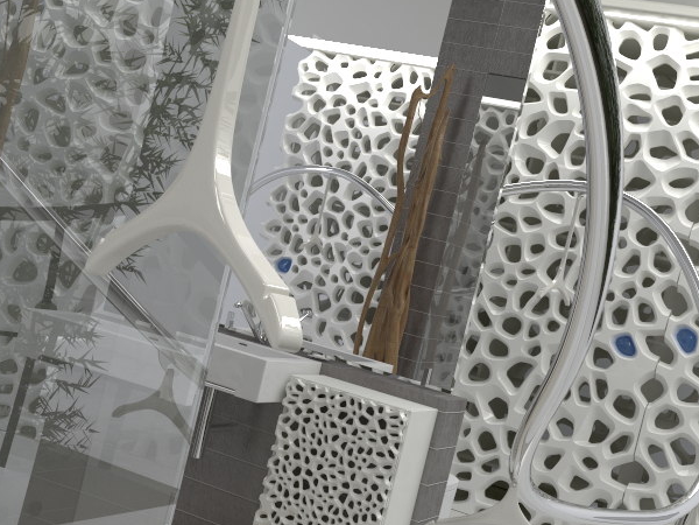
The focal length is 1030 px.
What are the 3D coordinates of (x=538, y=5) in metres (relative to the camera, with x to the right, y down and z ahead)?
(0.69, -0.93, 3.77)

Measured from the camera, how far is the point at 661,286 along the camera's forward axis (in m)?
5.65

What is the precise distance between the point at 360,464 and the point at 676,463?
275cm

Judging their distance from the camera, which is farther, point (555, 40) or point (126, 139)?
point (555, 40)

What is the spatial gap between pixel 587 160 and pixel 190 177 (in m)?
0.82

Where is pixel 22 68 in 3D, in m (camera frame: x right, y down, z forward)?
(-0.51, -0.30, 1.69)

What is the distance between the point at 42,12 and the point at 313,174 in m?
2.44

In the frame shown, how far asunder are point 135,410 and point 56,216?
1.58 feet

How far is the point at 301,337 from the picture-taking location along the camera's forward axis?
82 centimetres

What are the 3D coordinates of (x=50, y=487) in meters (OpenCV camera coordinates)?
(-0.55, 0.41, 1.94)

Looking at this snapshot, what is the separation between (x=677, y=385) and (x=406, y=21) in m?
2.75

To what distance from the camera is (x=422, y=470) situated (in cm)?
363

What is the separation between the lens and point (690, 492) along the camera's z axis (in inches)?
146

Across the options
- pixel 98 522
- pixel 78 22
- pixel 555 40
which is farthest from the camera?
pixel 555 40

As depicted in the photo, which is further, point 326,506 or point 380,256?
point 380,256

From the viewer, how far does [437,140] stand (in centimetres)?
389

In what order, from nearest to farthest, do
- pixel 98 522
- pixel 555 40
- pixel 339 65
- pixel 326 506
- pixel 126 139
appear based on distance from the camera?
pixel 126 139 → pixel 98 522 → pixel 326 506 → pixel 339 65 → pixel 555 40

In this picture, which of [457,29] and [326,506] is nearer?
[326,506]

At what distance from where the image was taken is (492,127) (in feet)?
12.5

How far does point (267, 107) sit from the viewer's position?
229 centimetres

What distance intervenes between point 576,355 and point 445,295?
175cm

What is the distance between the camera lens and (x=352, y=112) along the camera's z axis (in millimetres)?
4068

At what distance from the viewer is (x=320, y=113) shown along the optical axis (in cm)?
413
